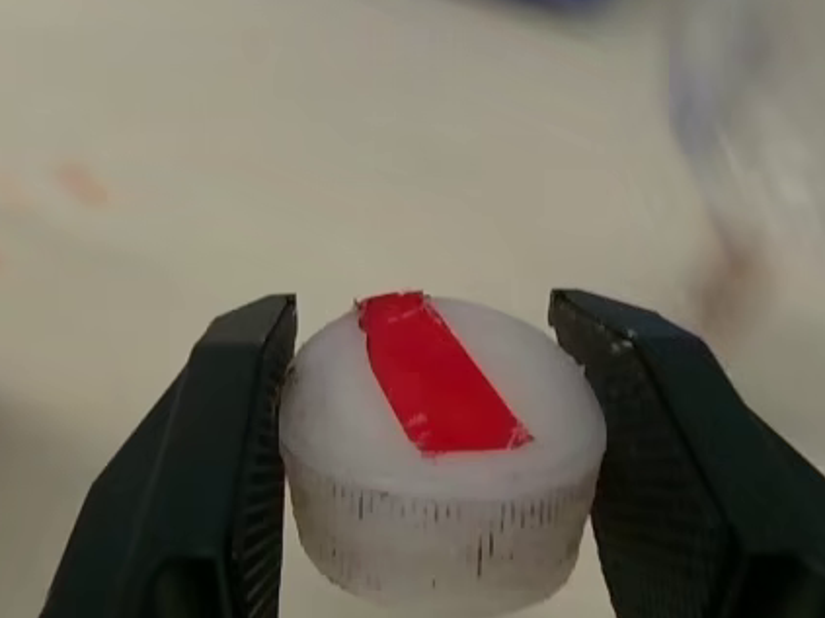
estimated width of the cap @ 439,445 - 3.2 centimetres
